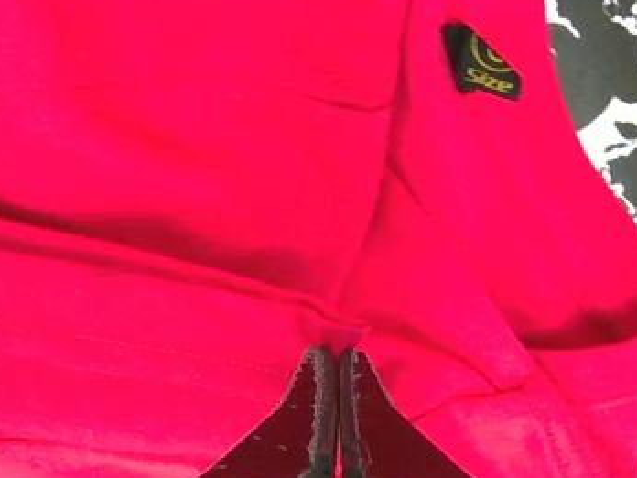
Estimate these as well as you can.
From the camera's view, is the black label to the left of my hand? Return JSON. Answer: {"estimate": false}
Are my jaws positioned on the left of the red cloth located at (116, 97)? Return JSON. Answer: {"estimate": false}
